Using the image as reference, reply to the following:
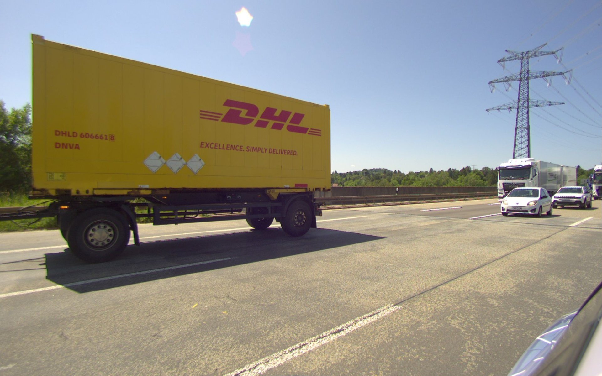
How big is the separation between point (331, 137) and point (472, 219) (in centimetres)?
799

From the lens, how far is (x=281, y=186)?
8.82 meters

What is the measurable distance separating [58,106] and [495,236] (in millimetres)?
10920

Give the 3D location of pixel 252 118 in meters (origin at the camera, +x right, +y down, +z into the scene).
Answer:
(-1.18, -1.68, 8.27)

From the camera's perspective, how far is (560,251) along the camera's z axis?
6.96 m

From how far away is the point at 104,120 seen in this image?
608cm

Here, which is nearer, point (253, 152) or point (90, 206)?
point (90, 206)

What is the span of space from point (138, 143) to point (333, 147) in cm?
581

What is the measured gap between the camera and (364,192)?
984 inches

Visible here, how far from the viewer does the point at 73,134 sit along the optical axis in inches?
228

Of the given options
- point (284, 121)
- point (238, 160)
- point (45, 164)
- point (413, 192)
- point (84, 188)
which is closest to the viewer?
point (45, 164)

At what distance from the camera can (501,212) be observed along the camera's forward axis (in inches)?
689

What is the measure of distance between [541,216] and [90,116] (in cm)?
1822

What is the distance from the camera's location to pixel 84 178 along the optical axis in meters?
5.89

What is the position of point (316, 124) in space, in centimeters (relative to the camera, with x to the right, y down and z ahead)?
(60, -180, 977)

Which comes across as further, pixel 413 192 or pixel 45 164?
pixel 413 192

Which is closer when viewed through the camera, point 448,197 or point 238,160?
point 238,160

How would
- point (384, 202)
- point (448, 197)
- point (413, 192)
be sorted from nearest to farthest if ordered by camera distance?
point (384, 202), point (413, 192), point (448, 197)

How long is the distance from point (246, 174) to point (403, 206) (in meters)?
16.6

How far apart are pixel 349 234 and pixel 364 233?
49cm

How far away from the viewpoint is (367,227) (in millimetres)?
11012

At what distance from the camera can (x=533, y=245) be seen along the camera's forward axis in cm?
770

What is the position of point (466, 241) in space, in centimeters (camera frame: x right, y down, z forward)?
(452, 145, 830)
